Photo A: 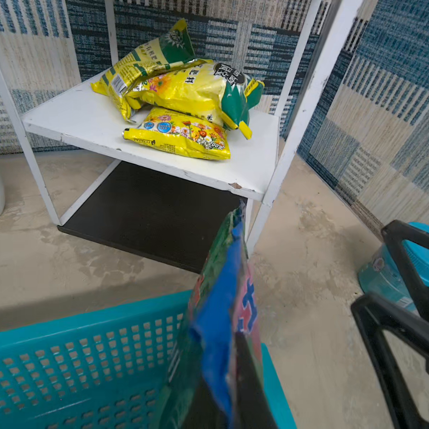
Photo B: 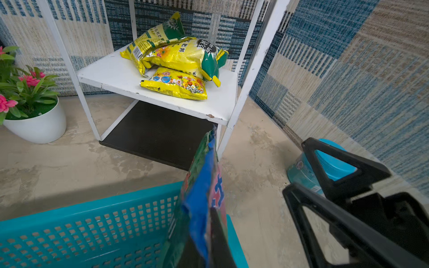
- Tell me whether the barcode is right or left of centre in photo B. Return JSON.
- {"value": "left"}
